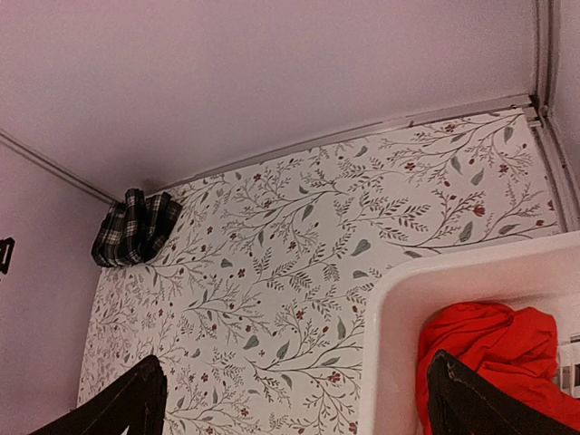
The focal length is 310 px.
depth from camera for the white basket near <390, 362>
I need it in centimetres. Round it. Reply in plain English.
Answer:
Seen from the camera, the white basket near <390, 362> lies at a depth of 22 centimetres.
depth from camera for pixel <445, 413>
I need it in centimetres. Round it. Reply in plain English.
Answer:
Seen from the camera, pixel <445, 413> lies at a depth of 8 centimetres.
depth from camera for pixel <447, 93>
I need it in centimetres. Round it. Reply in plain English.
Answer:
Seen from the camera, pixel <447, 93> lies at a depth of 43 centimetres.
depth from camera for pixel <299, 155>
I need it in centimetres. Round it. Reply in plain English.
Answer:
Seen from the camera, pixel <299, 155> lies at a depth of 57 centimetres.
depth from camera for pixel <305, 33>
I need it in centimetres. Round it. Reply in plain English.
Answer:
Seen from the camera, pixel <305, 33> lies at a depth of 37 centimetres.
